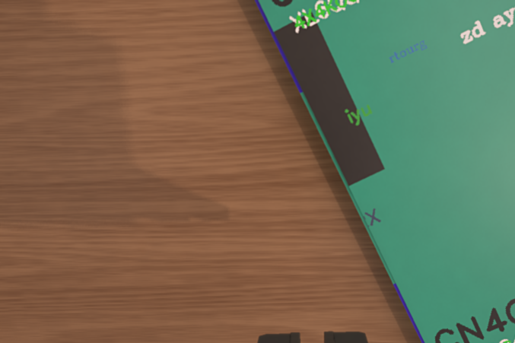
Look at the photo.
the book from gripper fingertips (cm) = 7.8
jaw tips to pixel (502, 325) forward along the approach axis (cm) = 4.7
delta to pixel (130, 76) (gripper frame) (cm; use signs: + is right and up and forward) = -6.0, 6.1, 6.0
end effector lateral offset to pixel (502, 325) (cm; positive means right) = 6.7
